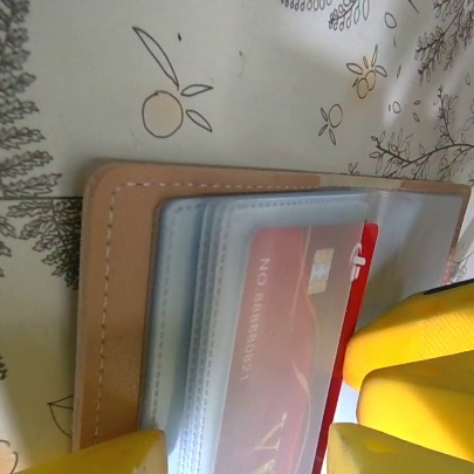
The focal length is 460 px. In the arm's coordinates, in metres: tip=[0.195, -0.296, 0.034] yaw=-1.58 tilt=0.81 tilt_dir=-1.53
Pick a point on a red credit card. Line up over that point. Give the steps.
Red credit card: pixel (281, 351)
Going straight down, the gripper lands at: (220, 430)
Error right in the image ≈ 0.020 m
Error up in the image ≈ 0.011 m
Image right, in the arm's axes = (cos(yaw), sin(yaw)) = (cos(-1.58), sin(-1.58)) = (-0.009, -1.000)
Image up, in the arm's axes = (-sin(yaw), cos(yaw)) = (1.000, -0.009)
Move = error right * image right + error up * image up = 0.020 * (-0.009, -1.000) + 0.011 * (1.000, -0.009) = (0.011, -0.020) m
New position = tip + move = (0.195, -0.296) + (0.011, -0.020) = (0.206, -0.316) m
Distance to move = sqrt(0.011^2 + (-0.020)^2) = 0.023 m
Lined up before the move (within 0.02 m)? 0.023 >= 0.02, so no
